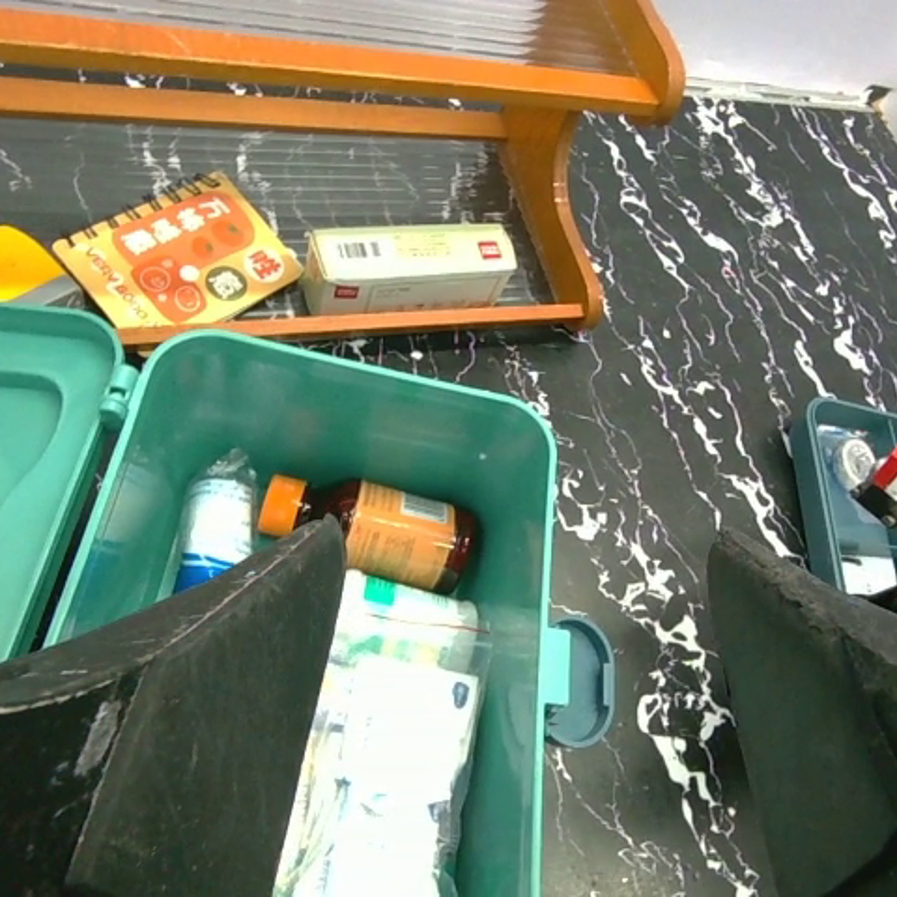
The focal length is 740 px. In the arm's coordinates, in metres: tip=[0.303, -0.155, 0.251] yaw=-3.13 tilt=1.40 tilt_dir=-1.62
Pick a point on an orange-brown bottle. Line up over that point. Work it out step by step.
Orange-brown bottle: pixel (413, 541)
Spot straight below the gripper: (375, 698)
Gap right in the picture ~ 0.013 m
Gap up in the picture ~ 0.076 m
Picture right, in the arm's axes = (cos(yaw), sin(yaw)) = (cos(-3.13), sin(-3.13)) = (-1.000, -0.012)
Picture up, in the arm's axes = (-sin(yaw), cos(yaw)) = (0.012, -1.000)
Move = gap right * picture right + gap up * picture up = 0.013 * (-1.000, -0.012) + 0.076 * (0.012, -1.000) = (-0.012, -0.076) m
Goal = tip + move = (0.303, -0.155) + (-0.012, -0.076) = (0.291, -0.231) m
Length of the move = sqrt((-0.012)**2 + (-0.076)**2) = 0.077 m
Lined up before the move (within 0.02 m)? 0.077 >= 0.02, so no
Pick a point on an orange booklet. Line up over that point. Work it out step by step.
Orange booklet: pixel (189, 256)
Spot straight below the gripper: (375, 698)
Gap right in the picture ~ -0.120 m
Gap up in the picture ~ 0.236 m
Picture right, in the arm's axes = (cos(yaw), sin(yaw)) = (cos(-3.13), sin(-3.13)) = (-1.000, -0.012)
Picture up, in the arm's axes = (-sin(yaw), cos(yaw)) = (0.012, -1.000)
Move = gap right * picture right + gap up * picture up = -0.120 * (-1.000, -0.012) + 0.236 * (0.012, -1.000) = (0.123, -0.235) m
Goal = tip + move = (0.303, -0.155) + (0.123, -0.235) = (0.426, -0.390) m
Length of the move = sqrt(0.123**2 + (-0.235)**2) = 0.265 m
Lined up before the move (within 0.02 m)? 0.265 >= 0.02, so no
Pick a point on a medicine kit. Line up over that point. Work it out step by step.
Medicine kit: pixel (47, 400)
Spot straight below the gripper: (375, 698)
Gap right in the picture ~ -0.136 m
Gap up in the picture ~ 0.091 m
Picture right, in the arm's axes = (cos(yaw), sin(yaw)) = (cos(-3.13), sin(-3.13)) = (-1.000, -0.012)
Picture up, in the arm's axes = (-sin(yaw), cos(yaw)) = (0.012, -1.000)
Move = gap right * picture right + gap up * picture up = -0.136 * (-1.000, -0.012) + 0.091 * (0.012, -1.000) = (0.137, -0.089) m
Goal = tip + move = (0.303, -0.155) + (0.137, -0.089) = (0.440, -0.244) m
Length of the move = sqrt(0.137**2 + (-0.089)**2) = 0.163 m
Lined up before the move (within 0.02 m)? 0.163 >= 0.02, so no
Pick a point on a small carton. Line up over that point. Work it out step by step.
Small carton: pixel (434, 266)
Spot straight below the gripper: (375, 698)
Gap right in the picture ~ 0.009 m
Gap up in the picture ~ 0.235 m
Picture right, in the arm's axes = (cos(yaw), sin(yaw)) = (cos(-3.13), sin(-3.13)) = (-1.000, -0.012)
Picture up, in the arm's axes = (-sin(yaw), cos(yaw)) = (0.012, -1.000)
Move = gap right * picture right + gap up * picture up = 0.009 * (-1.000, -0.012) + 0.235 * (0.012, -1.000) = (-0.006, -0.235) m
Goal = tip + move = (0.303, -0.155) + (-0.006, -0.235) = (0.297, -0.390) m
Length of the move = sqrt((-0.006)**2 + (-0.235)**2) = 0.235 m
Lined up before the move (within 0.02 m)? 0.235 >= 0.02, so no
